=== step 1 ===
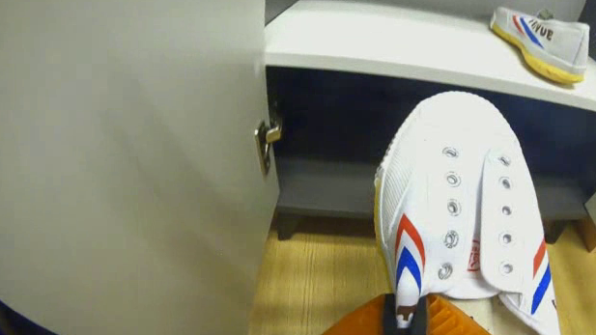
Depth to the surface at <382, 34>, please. 21.7 cm
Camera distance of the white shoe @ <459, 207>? 12.3 cm
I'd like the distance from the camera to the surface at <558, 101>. 15.5 cm
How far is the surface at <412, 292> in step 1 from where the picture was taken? 10.7 cm
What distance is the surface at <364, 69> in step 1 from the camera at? 18.2 cm
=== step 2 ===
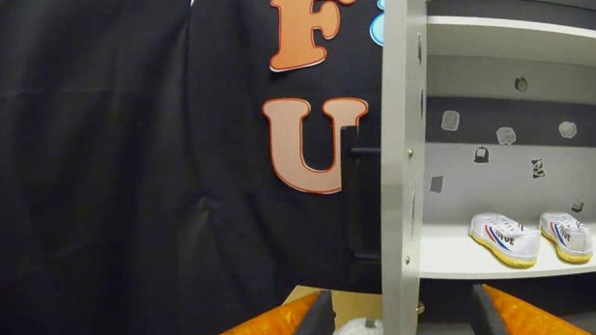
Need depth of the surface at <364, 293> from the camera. 97.3 cm
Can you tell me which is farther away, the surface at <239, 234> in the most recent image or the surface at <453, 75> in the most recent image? the surface at <239, 234> in the most recent image
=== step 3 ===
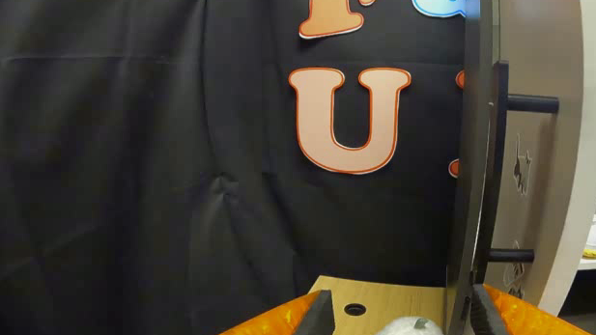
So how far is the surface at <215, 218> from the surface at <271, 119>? 36.4 cm
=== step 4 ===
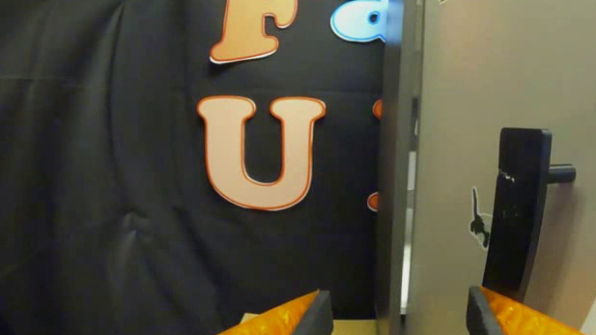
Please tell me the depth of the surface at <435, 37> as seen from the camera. 27.7 cm
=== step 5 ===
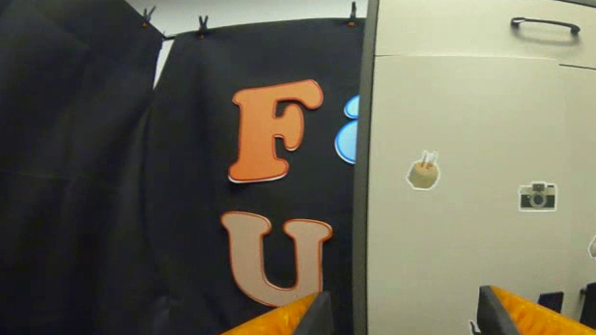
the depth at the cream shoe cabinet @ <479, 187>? 34.1 cm
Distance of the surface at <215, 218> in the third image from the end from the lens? 87.5 cm
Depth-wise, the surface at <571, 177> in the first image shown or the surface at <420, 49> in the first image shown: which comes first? the surface at <420, 49> in the first image shown
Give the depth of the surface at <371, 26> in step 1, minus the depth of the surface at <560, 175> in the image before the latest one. 13.2 cm
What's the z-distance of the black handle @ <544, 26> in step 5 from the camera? 32.1 cm
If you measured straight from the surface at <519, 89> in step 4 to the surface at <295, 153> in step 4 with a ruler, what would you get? 64.4 cm
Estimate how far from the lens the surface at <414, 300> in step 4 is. 36.9 cm
